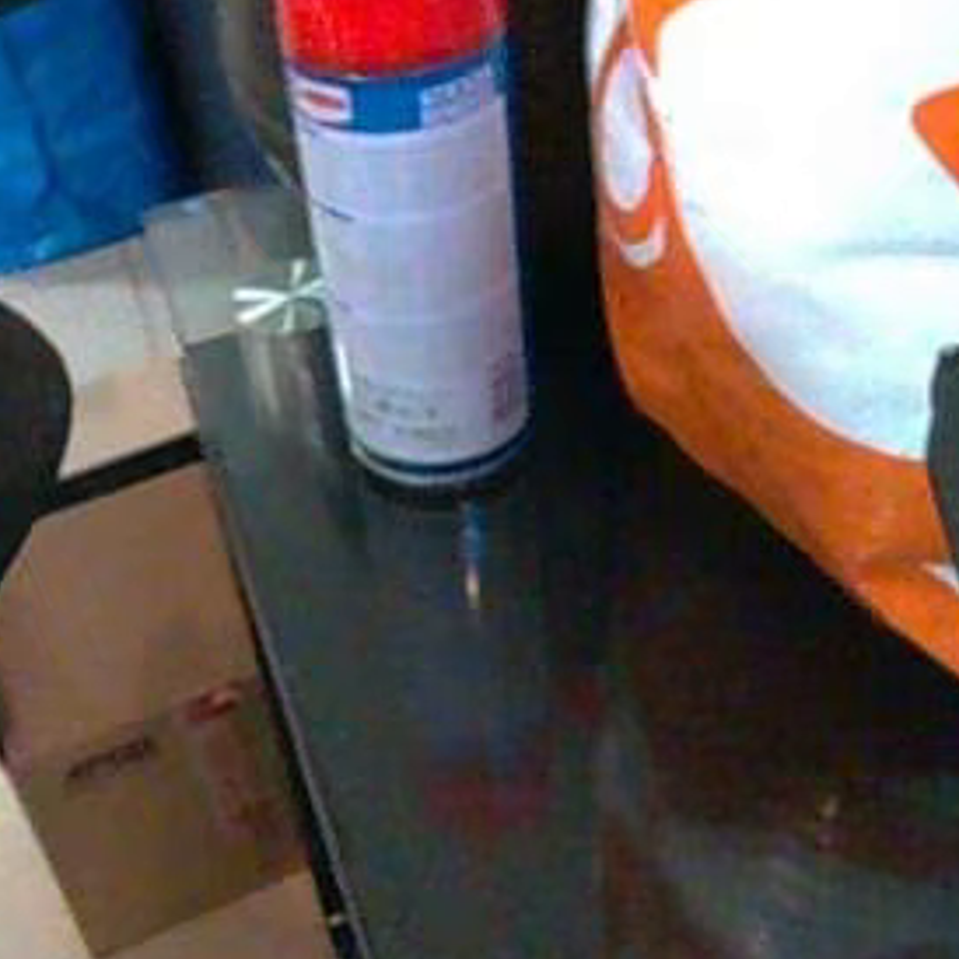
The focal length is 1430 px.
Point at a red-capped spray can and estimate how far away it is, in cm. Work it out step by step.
Location: (397, 152)
Edge pixels: (300, 159), (508, 133)
Size in the image = sqrt((508 - 300)**2 + (159 - 133)**2) = 210 px
Actual size ~ 5.7 cm
Depth = focal length * actual size / size in the image = 1430 * 5.7 / 210 = 38.8 cm
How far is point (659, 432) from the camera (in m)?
0.453
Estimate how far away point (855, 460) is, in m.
0.306
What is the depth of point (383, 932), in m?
0.348
